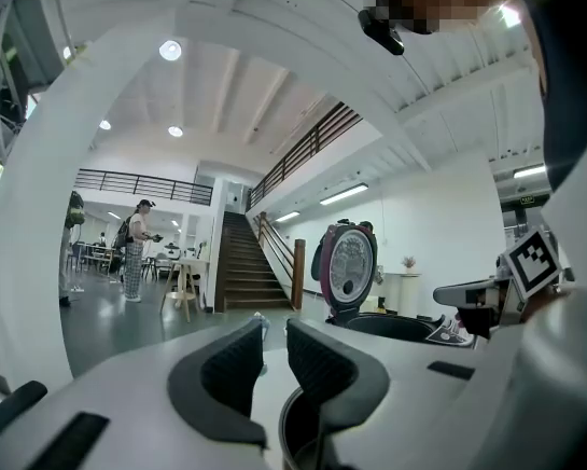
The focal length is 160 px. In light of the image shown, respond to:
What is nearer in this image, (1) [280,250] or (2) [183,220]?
(1) [280,250]

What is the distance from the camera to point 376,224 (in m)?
3.021

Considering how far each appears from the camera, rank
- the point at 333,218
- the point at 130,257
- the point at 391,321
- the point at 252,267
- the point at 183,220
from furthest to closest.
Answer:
the point at 183,220
the point at 333,218
the point at 252,267
the point at 130,257
the point at 391,321

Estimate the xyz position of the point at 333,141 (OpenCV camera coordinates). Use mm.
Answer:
(675, -1523, 2463)

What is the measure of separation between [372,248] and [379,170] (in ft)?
9.618

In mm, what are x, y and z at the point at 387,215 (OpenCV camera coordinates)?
(1746, -374, 2850)

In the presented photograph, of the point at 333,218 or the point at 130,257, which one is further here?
the point at 333,218

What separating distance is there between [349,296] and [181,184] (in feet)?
19.887

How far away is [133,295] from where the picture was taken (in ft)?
5.612

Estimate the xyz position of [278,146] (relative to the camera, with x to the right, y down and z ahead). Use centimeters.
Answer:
(-54.6, -358.8, 607.5)

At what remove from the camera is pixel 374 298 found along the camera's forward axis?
91.65 inches

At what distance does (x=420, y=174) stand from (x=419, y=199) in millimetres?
460

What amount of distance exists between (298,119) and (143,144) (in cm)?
532.0

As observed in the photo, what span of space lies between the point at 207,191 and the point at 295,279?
4.545 meters

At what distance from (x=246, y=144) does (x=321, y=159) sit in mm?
4574

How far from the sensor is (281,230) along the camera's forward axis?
531.1 centimetres

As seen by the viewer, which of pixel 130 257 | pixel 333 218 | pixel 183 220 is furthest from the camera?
pixel 183 220

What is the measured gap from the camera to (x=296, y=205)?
15.127 feet

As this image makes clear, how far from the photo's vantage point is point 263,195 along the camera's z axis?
5.044m

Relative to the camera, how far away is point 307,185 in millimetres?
3185

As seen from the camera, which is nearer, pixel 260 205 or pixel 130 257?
pixel 130 257

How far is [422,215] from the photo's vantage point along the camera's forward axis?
229.5 cm

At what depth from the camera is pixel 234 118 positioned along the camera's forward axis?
4651mm
